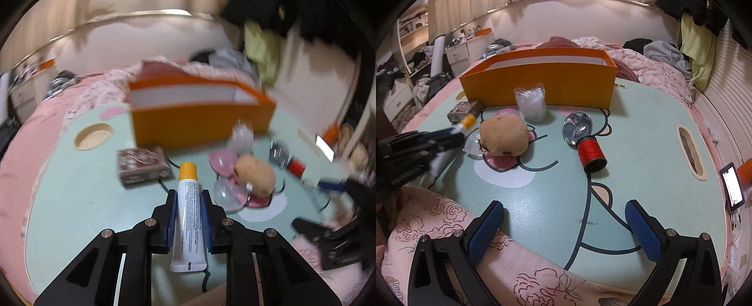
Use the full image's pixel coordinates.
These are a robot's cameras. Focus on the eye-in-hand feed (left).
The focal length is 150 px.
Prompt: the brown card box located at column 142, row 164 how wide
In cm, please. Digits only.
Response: 5.5

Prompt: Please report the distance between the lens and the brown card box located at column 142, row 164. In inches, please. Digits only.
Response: 5.7

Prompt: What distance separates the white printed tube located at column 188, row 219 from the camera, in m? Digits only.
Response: 0.094

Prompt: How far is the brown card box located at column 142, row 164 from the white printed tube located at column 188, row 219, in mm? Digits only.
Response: 78

